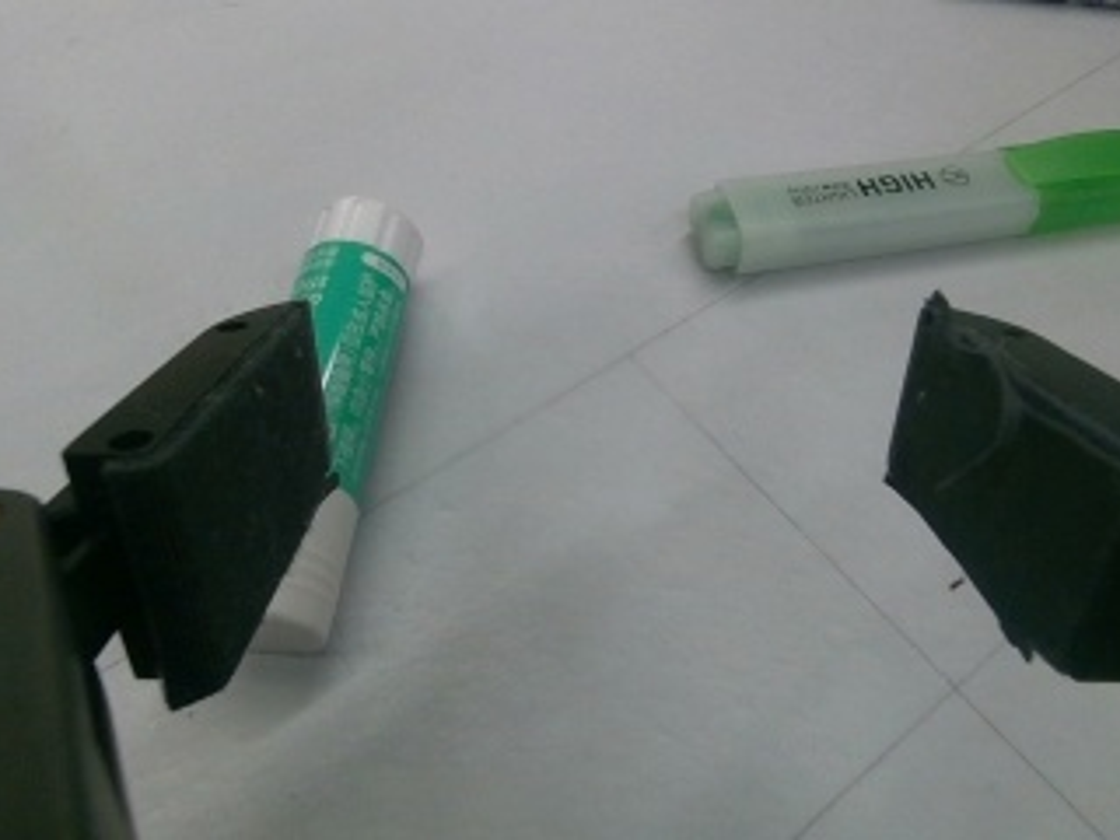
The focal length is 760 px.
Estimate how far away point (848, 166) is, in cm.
18.8
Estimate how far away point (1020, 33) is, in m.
0.238
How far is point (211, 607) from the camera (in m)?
0.077
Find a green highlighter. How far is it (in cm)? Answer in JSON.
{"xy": [1086, 180], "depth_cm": 18.2}
